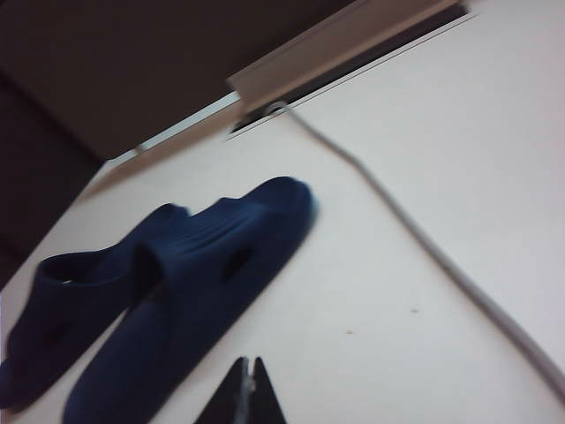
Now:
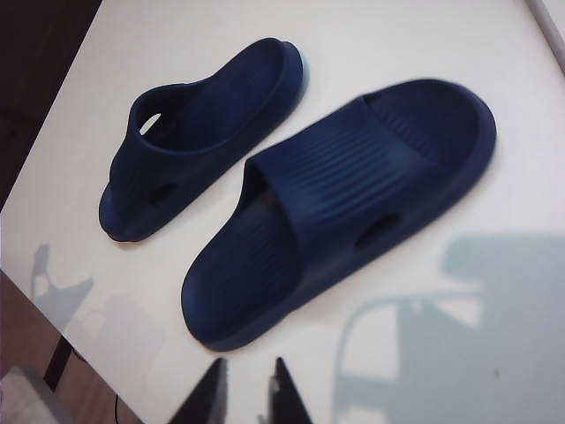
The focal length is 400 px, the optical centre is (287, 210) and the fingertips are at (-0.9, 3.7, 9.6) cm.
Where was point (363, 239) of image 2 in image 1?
[232, 277]
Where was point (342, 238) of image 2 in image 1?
[209, 265]
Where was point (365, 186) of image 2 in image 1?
[226, 229]
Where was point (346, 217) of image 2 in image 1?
[210, 247]
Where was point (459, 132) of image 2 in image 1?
[287, 194]
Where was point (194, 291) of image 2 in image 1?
[78, 401]
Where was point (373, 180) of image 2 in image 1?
[232, 224]
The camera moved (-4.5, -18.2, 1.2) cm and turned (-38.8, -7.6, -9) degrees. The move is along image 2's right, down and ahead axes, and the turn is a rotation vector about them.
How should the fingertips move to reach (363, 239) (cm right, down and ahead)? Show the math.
Same point in image 1: (232, 277)
Lens distortion: small
Without the rotation = (232, 277) rotated by (38.8, 7.6, 9) degrees = (297, -20)
Shift in y = -20 − 239 = -259 px
Pixels from centre = -20 − 210 = -230 px
Depth = (focal length × move down − pixels from centre × move ahead) ÷ shift = (400 × (-18.2) − (-230) × 1.2) ÷ (-259) = (-7280 − (-276)) ÷ (-259) = -7004 ÷ (-259) = 27.0 cm
Right of the camera = (x − centre x) × depth ÷ focal length = (363 − 287) × 27.0 ÷ 400 = 5.1 cm
Down from the camera = (y − centre y) × depth ÷ focal length = (239 − 210) × 27.0 ÷ 400 = 2.0 cm
Offset = (right, down, depth) − fingertips = (5.1, 2.0, 27.0) − (-0.9, 3.7, 9.6) = (6.0, -1.7, 17.4) cm
Would the fingertips close on that exact spot? no
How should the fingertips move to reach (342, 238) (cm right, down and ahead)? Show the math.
Same point in image 1: (209, 265)
Lens distortion: small
Without the rotation = (209, 265) rotated by (38.8, 7.6, 9) degrees = (272, -39)
Shift in y = -39 − 238 = -277 px
Pixels from centre = -39 − 210 = -249 px
Depth = (focal length × move down − pixels from centre × move ahead) ÷ shift = (400 × (-18.2) − (-249) × 1.2) ÷ (-277) = (-7280 − (-298.8)) ÷ (-277) = -6981.2 ÷ (-277) = 25.2 cm
Right of the camera = (x − centre x) × depth ÷ focal length = (342 − 287) × 25.2 ÷ 400 = 3.5 cm
Down from the camera = (y − centre y) × depth ÷ focal length = (238 − 210) × 25.2 ÷ 400 = 1.8 cm
Offset = (right, down, depth) − fingertips = (3.5, 1.8, 25.2) − (-0.9, 3.7, 9.6) = (4.4, -1.9, 15.6) cm
Would the fingertips close on that exact spot? no
